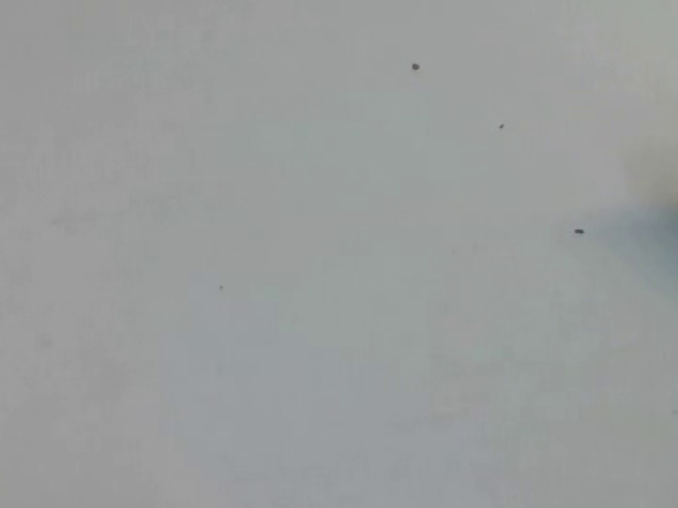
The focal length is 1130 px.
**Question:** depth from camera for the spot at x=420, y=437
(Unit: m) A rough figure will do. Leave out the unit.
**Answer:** 0.27

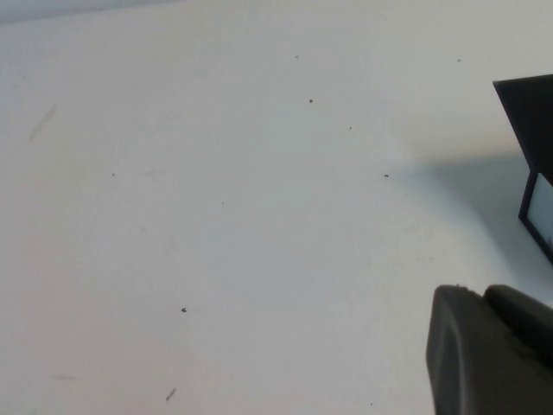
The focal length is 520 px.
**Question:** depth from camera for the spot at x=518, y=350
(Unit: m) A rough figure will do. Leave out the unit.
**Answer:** 0.08

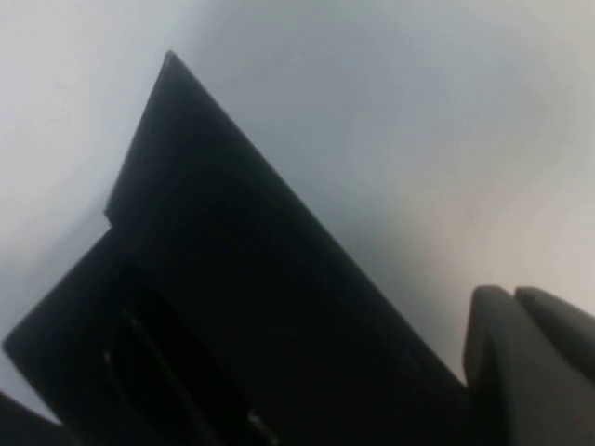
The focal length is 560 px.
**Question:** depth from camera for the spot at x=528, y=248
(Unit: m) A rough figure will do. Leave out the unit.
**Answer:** 0.20

